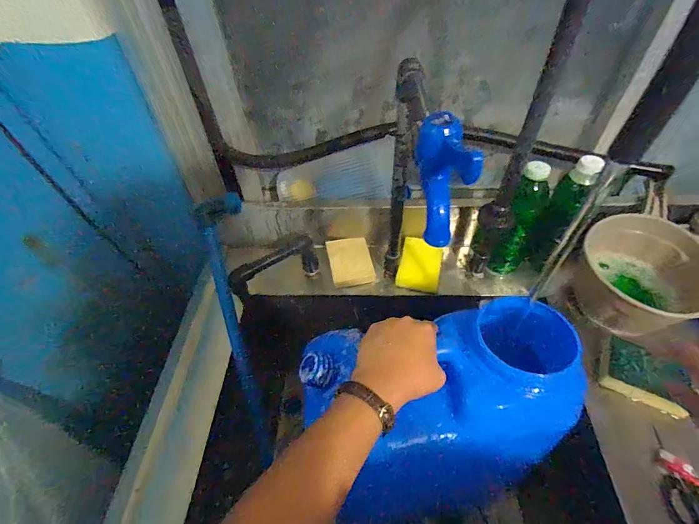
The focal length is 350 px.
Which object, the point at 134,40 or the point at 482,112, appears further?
the point at 482,112

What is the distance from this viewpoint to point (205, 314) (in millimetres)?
634

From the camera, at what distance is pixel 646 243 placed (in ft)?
1.873

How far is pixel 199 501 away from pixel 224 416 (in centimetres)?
10.5

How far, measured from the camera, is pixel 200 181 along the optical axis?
2.214 feet

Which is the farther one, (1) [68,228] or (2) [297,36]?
(2) [297,36]

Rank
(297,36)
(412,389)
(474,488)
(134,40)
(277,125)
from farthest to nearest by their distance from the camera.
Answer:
(277,125), (297,36), (134,40), (474,488), (412,389)

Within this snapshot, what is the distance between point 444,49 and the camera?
58.1 centimetres

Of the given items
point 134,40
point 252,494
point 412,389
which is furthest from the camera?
point 134,40

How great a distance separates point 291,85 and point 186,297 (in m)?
0.412

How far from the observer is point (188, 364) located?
1.923 ft

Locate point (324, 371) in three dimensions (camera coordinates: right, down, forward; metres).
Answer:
(-0.027, 0.118, 0.384)

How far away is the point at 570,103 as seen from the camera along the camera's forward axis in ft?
1.985

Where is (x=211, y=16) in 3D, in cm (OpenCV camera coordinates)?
(-21.3, -37.8, 54.7)

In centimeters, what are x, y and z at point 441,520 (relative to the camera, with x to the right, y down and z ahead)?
(9.7, 27.4, 37.7)

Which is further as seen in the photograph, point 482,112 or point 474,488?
point 482,112

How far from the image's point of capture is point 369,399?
12.32 inches

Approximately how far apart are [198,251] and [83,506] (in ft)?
1.367

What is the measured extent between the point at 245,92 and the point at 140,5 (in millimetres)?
177

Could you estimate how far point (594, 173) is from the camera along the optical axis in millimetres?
512

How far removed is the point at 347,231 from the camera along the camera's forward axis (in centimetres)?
67.0

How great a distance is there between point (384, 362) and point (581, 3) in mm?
576

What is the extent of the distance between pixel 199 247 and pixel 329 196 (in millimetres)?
252
